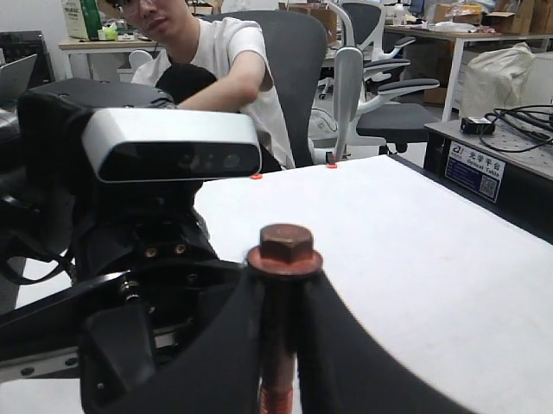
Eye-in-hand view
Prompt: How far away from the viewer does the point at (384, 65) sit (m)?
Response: Relative to the camera, the point at (384, 65) sits at a depth of 2.33 m.

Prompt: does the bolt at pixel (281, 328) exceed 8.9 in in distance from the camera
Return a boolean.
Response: false

